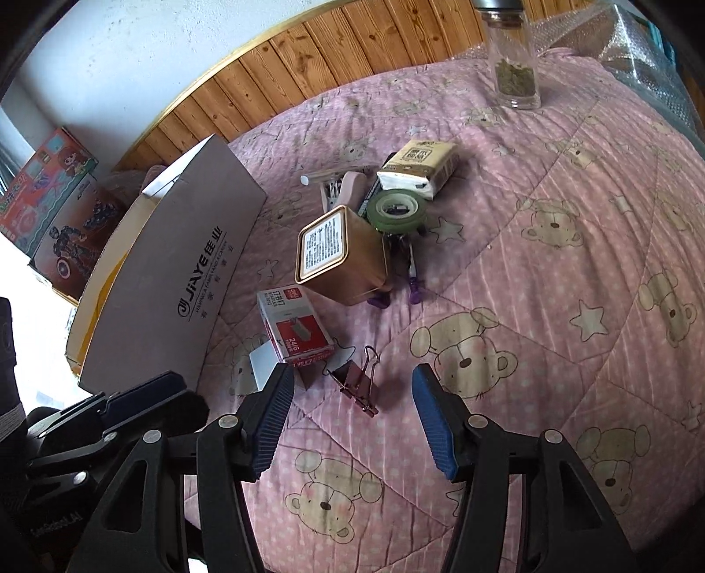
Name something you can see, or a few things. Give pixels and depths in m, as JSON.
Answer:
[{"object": "pink quilt", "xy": [551, 273], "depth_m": 0.150}]

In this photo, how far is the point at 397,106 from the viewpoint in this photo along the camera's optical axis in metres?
0.35

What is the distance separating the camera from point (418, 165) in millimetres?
212

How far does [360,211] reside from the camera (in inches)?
9.33

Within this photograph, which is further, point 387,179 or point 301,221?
point 301,221

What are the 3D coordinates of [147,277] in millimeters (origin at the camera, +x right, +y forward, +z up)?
(-178, 186, 19)

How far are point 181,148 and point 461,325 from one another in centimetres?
94.0

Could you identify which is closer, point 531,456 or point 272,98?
point 531,456

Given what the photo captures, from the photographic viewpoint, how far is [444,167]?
0.21 meters

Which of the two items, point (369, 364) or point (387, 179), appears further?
point (387, 179)

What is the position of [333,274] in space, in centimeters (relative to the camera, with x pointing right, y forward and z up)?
(-1.1, 16.6, 1.5)

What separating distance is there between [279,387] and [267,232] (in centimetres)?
24.4

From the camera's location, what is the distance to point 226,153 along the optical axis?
27.3 centimetres

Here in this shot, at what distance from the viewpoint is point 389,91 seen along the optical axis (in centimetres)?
39.8

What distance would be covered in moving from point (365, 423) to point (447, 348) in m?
0.07

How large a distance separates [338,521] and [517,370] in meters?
0.14

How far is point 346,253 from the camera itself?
0.511 feet

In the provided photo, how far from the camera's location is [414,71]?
1.366 feet
